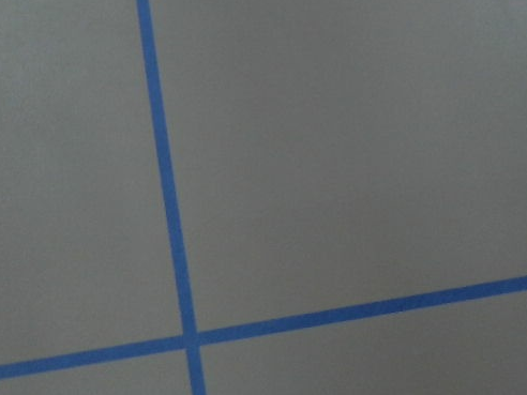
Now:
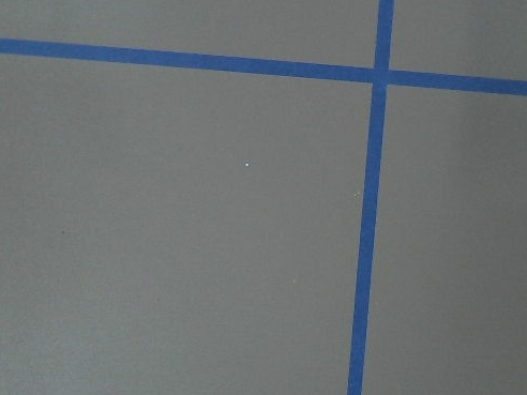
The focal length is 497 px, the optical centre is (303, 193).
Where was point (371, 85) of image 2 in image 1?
[184, 350]
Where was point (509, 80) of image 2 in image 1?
[312, 313]
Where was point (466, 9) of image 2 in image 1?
[256, 258]
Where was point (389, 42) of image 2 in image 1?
[193, 306]
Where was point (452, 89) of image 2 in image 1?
[261, 335]
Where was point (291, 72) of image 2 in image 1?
[109, 357]
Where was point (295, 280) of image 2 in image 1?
out of view
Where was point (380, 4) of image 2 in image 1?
[177, 274]
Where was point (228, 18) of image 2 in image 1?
[43, 322]
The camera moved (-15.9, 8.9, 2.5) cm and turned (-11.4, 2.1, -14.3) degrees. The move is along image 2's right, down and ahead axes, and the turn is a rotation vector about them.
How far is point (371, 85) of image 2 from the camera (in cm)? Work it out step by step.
Match in image 1: (184, 350)
Lens distortion: small
Without the rotation = (184, 350) rotated by (11.4, -2.1, 14.3) degrees = (147, 213)
Parallax in x = 147 - 371 = -224 px
Pixels from centre = 147 - 303 = -156 px
Depth = (focal length × move right - pixels from centre × move ahead) / parallax = (497 × (-15.9) - (-156) × 2.5) / (-224) = (-7902.3 - (-390)) / (-224) = -7512.3 / (-224) = 33.5 cm
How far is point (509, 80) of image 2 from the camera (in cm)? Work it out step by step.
Match in image 1: (312, 313)
Lens distortion: small
Without the rotation = (312, 313) rotated by (11.4, -2.1, 14.3) degrees = (277, 209)
Parallax in x = 277 - 509 = -232 px
Pixels from centre = 277 - 303 = -26 px
Depth = (focal length × move right - pixels from centre × move ahead) / parallax = (497 × (-15.9) - (-26) × 2.5) / (-232) = (-7902.3 - (-65)) / (-232) = -7837.3 / (-232) = 33.8 cm
